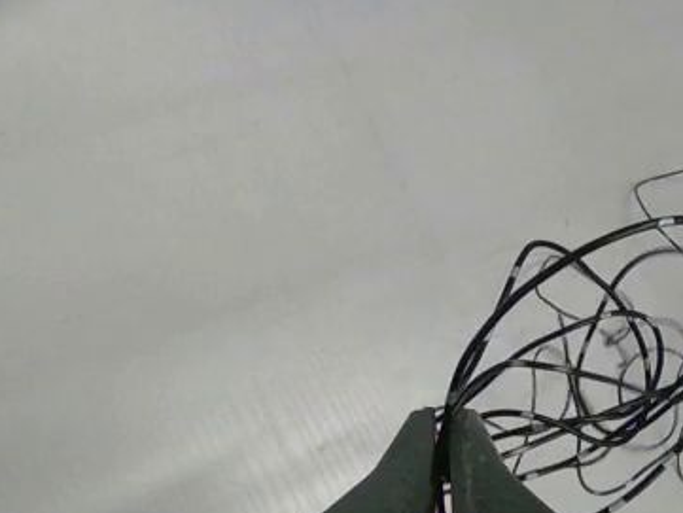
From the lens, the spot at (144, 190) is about 34.0 centimeters away.
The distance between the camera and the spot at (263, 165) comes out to 35.7 centimeters.
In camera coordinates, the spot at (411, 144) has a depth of 38.1 centimeters.
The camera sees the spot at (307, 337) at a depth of 33.7 centimeters.
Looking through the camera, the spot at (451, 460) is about 11.2 centimeters away.
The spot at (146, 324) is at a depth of 32.3 centimeters.
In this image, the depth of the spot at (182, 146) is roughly 35.1 centimeters.
